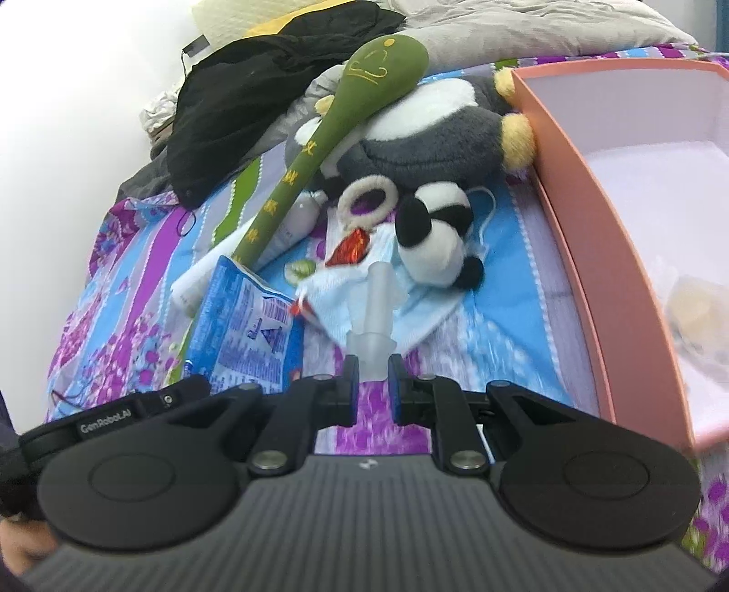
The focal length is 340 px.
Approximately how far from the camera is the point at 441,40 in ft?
1.525

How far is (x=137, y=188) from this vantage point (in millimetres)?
812

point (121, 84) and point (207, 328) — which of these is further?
point (121, 84)

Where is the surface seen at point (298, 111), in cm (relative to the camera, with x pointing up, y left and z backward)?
(30.6, 13.0, -54.6)

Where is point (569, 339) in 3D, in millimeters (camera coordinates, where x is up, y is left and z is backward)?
(-44, -150, -222)

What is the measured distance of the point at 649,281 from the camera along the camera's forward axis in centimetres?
10.8

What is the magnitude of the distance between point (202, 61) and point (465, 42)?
21.51 inches

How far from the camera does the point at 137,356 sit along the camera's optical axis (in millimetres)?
405

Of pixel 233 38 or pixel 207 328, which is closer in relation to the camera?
pixel 207 328

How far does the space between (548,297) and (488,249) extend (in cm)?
7.8

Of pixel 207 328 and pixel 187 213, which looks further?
pixel 187 213

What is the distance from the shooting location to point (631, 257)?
0.121m

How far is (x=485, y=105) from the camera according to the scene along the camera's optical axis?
311 millimetres

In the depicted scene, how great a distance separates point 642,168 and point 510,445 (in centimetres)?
38.4

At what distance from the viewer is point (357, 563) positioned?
0.111 feet

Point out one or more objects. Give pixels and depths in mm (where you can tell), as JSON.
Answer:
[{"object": "pale blue face mask", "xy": [410, 296], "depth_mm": 285}, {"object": "small panda toy", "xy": [438, 236], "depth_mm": 255}, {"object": "pink box", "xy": [587, 218], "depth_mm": 176}, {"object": "clear plastic nozzle", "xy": [374, 314]}]

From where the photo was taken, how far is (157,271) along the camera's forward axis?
528 millimetres

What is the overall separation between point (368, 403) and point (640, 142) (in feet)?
1.397
